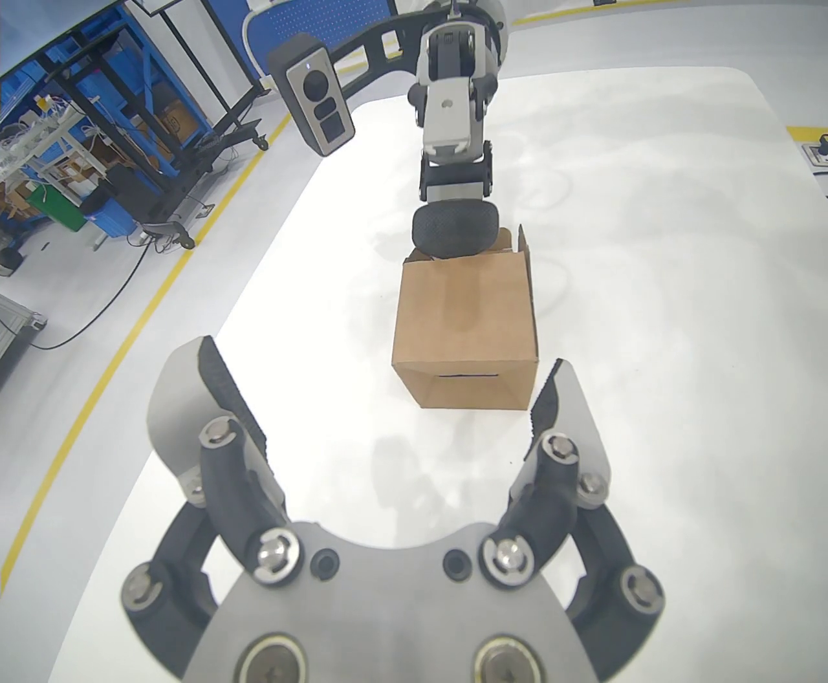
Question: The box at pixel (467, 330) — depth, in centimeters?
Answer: 17.8 centimeters

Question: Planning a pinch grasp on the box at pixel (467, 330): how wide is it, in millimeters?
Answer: 80 millimeters

